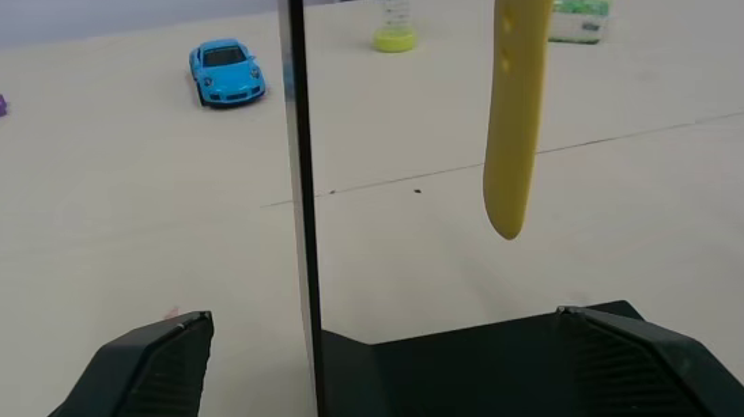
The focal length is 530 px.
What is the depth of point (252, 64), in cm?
37.4
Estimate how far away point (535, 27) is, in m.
0.09
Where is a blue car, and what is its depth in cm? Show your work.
Location: (229, 68)
Edge pixels: (195, 82), (257, 64)
Apparent span = sqrt((257 - 195)^2 + (82 - 64)^2) = 65 px
Actual span ≈ 4.5 cm
Depth = focal length * actual span / apparent span = 530 * 4.5 / 65 = 36.7 cm
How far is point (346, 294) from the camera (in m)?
0.20
